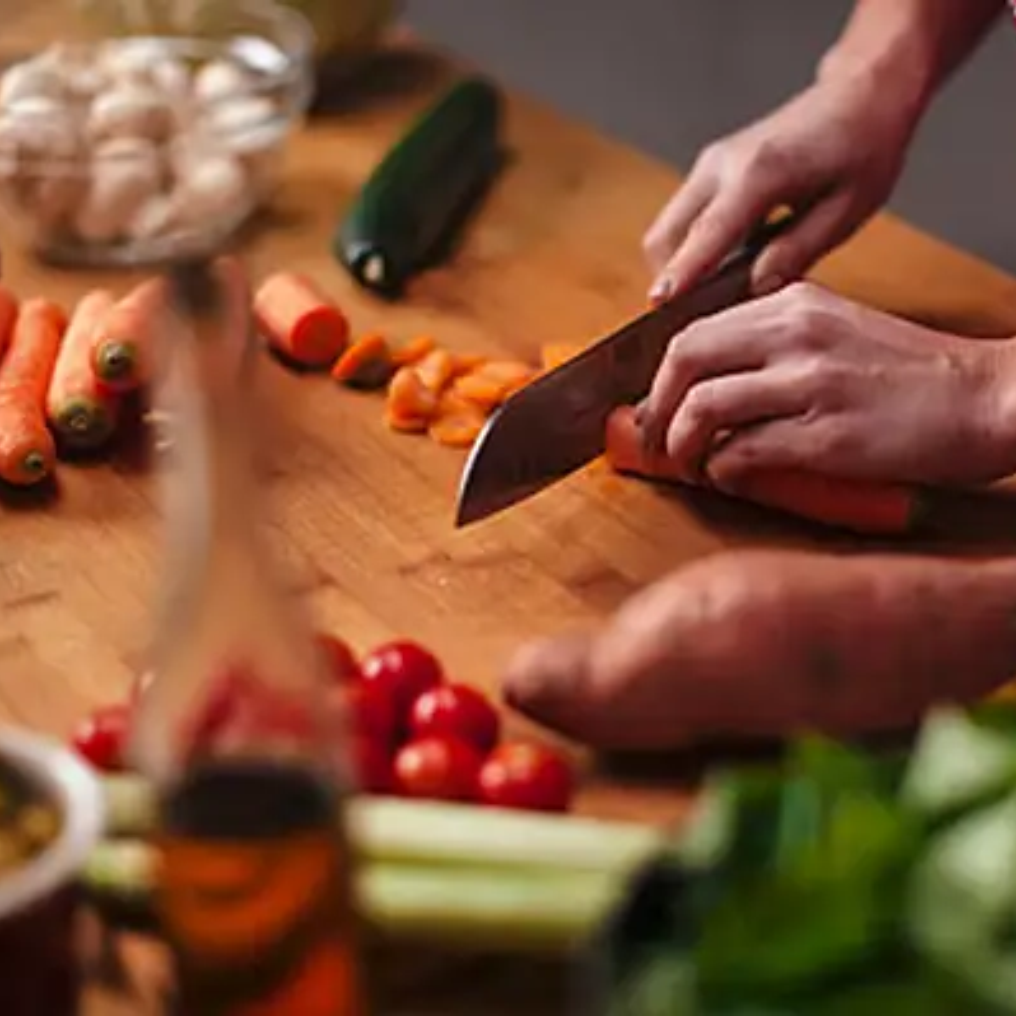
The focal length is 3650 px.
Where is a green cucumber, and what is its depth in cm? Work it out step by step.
Position in the image: (423, 189)
Edge pixels: (357, 283), (492, 85)
Size in pixels = √((492 − 357)² + (283 − 85)²) = 240 px
Actual size ≈ 11.4 cm
Distance from the camera = focal length × actual size / size in pixels = 3650 × 11.4 / 240 = 173.4 cm
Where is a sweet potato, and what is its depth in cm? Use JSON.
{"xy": [798, 648], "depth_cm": 125.5}
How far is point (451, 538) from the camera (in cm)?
144.9
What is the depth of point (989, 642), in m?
1.272
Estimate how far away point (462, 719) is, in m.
1.287
